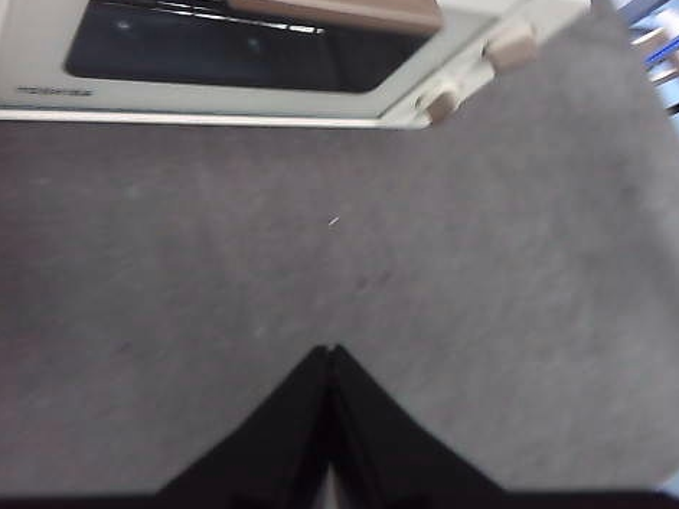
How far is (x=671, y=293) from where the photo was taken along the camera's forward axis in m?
0.748

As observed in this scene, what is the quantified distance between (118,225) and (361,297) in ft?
0.618

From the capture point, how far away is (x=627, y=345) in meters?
0.672

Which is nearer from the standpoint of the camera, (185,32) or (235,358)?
(185,32)

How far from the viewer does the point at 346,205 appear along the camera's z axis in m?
0.533

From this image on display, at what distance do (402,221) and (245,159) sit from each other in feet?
0.488

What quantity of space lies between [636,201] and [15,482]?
0.701m

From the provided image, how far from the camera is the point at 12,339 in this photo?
36.5 cm

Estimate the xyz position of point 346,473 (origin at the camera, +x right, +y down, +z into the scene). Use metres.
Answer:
(0.001, 0.034, 0.103)

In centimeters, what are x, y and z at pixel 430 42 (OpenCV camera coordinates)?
(6.0, -14.1, 43.2)

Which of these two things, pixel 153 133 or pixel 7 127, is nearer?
pixel 7 127

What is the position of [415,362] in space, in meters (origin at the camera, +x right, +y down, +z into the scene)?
(0.060, 0.085, 0.515)

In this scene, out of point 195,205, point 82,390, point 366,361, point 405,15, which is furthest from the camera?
point 366,361

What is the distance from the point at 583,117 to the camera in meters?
0.782

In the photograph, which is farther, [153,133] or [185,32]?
[153,133]

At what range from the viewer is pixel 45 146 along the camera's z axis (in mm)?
414

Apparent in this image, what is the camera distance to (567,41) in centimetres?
82.5

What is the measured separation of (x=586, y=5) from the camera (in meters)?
0.437

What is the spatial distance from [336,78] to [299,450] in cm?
39.2

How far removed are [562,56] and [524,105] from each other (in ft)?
0.443

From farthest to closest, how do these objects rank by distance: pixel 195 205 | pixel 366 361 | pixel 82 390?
pixel 366 361 → pixel 195 205 → pixel 82 390

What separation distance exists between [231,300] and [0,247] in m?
0.145

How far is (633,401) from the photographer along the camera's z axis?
64.4cm
